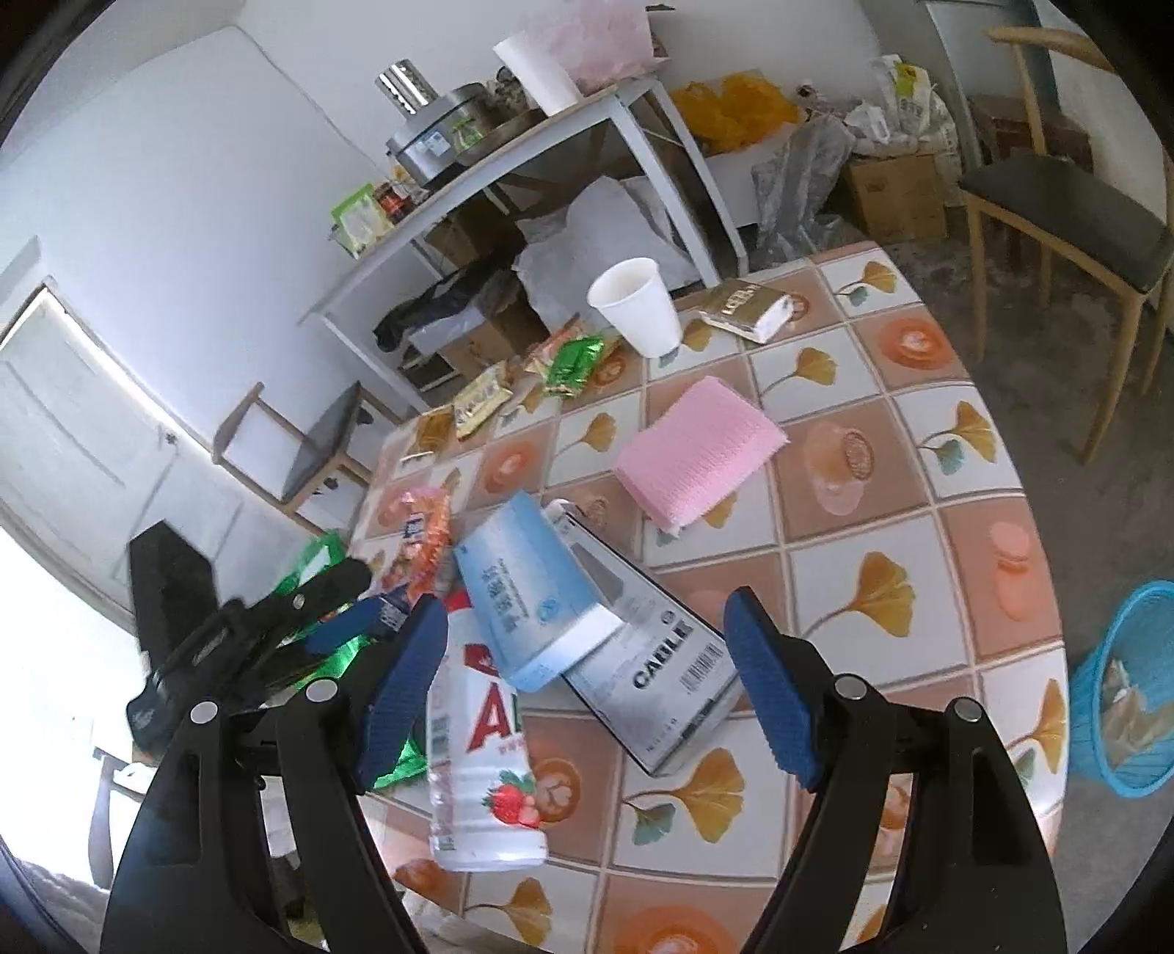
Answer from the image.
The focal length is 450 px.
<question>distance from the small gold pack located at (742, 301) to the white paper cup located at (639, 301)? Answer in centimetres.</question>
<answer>~9.6 centimetres</answer>
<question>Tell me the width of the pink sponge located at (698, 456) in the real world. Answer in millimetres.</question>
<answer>~108 millimetres</answer>
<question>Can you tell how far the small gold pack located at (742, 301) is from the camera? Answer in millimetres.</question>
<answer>~374 millimetres</answer>
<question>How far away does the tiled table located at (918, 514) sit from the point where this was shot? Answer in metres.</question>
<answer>~0.212 metres</answer>
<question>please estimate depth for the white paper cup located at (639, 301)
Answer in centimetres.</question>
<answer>~38.1 centimetres</answer>
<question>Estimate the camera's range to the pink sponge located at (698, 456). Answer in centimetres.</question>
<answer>~29.9 centimetres</answer>
